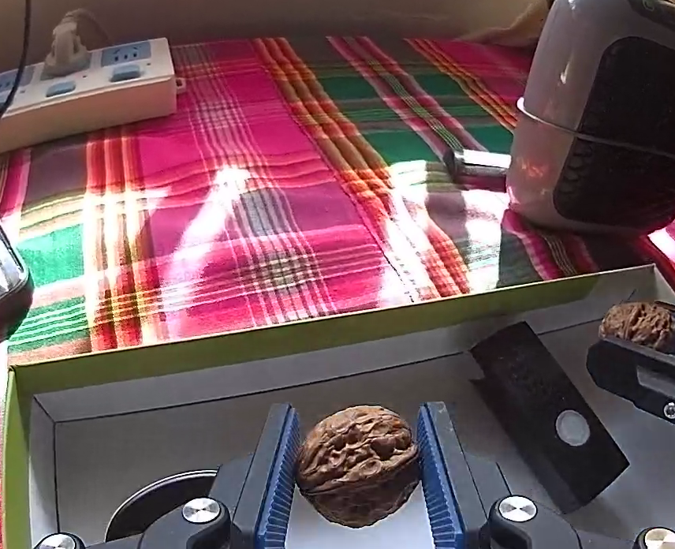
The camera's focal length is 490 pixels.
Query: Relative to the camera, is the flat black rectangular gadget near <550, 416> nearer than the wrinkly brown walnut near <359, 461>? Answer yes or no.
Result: No
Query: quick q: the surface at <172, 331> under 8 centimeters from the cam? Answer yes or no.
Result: No
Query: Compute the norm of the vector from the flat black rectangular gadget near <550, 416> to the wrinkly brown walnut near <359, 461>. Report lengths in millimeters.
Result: 73
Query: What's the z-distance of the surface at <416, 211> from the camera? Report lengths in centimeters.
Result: 23.4
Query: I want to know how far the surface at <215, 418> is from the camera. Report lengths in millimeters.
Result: 148
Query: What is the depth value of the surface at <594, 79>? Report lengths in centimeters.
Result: 17.1
